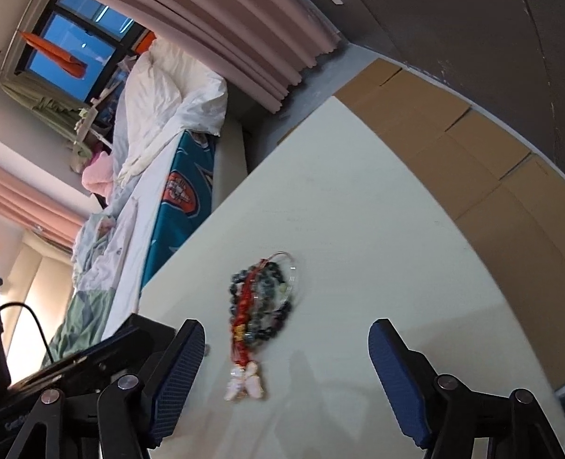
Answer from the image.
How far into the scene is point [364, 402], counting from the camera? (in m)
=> The camera is 0.129 m from point [364, 402].
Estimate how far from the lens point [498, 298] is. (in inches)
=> About 4.1 in from the camera.
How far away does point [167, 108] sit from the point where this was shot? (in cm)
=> It's about 134.6 cm away.
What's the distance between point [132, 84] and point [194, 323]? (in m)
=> Approximately 1.928 m.
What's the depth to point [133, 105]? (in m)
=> I'd say 1.503 m.
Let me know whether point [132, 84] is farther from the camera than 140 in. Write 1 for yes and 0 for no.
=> 0
